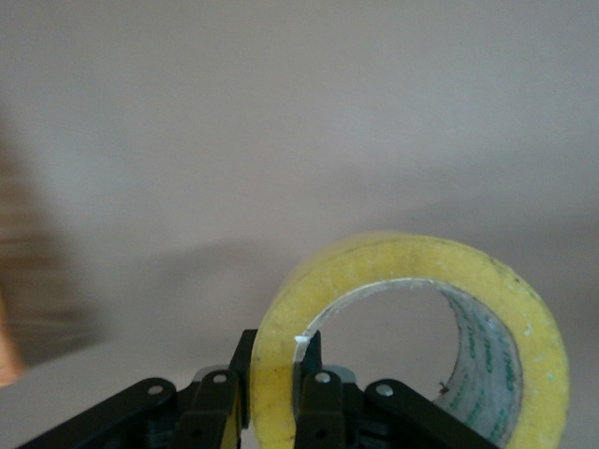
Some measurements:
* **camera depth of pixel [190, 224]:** 33.4 cm
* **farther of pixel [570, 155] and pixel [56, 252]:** pixel [570, 155]
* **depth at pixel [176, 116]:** 32.0 cm
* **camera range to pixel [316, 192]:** 35.0 cm
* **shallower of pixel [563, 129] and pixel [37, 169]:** pixel [37, 169]
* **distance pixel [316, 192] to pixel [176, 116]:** 14.4 cm
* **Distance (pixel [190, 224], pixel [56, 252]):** 11.6 cm
